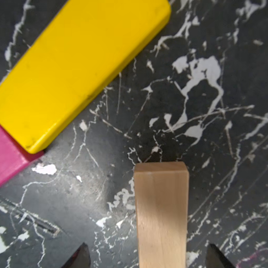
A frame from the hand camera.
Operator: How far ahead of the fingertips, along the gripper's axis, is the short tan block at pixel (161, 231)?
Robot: Approx. 1.1 cm.
